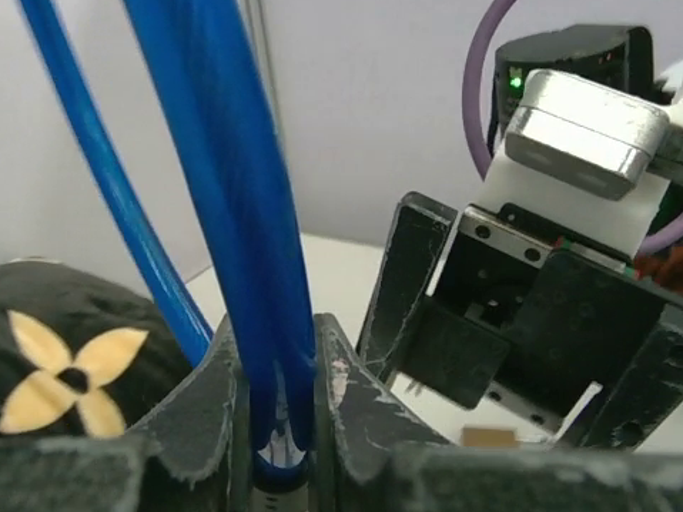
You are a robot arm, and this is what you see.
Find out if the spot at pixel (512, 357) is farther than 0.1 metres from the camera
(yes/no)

yes

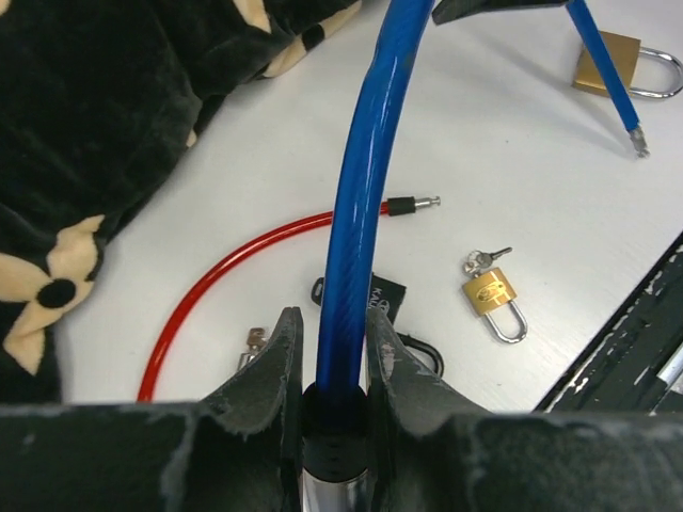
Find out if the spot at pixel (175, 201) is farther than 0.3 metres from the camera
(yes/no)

yes

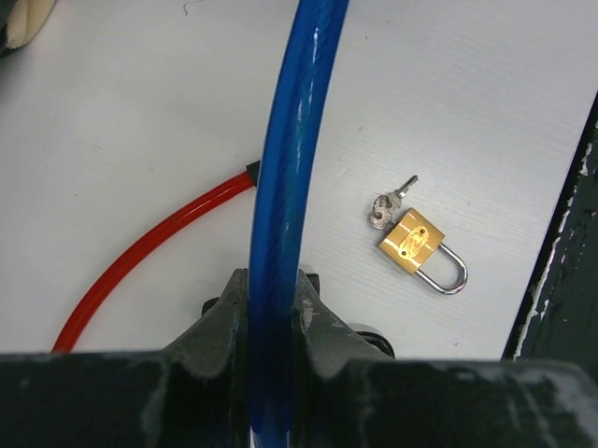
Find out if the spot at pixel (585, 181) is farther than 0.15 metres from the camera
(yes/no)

yes

